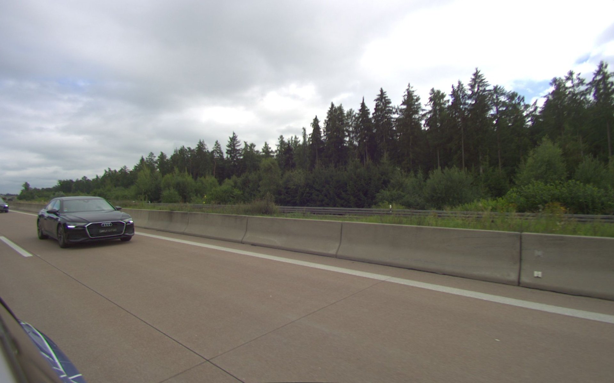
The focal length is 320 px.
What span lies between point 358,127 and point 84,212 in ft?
235

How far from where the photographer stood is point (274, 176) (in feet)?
189

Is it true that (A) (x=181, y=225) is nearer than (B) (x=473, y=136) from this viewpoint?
Yes

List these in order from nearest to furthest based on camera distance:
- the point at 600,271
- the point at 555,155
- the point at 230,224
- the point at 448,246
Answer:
the point at 600,271
the point at 448,246
the point at 230,224
the point at 555,155

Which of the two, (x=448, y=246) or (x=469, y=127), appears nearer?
(x=448, y=246)

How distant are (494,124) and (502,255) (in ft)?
262

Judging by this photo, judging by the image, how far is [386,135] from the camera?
77.1 metres

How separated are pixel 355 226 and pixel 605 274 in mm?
4094

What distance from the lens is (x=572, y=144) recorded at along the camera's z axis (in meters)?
33.0

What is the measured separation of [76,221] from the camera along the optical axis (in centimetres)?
1191

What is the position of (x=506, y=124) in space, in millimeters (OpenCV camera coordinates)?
(41253, -13028, 64588)

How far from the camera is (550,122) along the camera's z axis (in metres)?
68.9

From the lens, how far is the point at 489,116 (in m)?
66.2

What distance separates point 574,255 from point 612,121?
77.0 metres

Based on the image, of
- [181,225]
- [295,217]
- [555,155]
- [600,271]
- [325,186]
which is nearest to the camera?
[600,271]

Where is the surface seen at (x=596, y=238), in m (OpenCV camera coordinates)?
(4.18, 0.66, 4.53)

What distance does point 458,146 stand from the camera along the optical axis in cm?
7343

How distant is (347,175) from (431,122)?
37521 mm

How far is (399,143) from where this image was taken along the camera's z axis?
7558 centimetres

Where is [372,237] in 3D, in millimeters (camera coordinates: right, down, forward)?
(1521, 1003, 6900)

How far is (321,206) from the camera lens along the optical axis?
2028 inches

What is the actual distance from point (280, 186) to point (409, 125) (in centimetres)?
3635
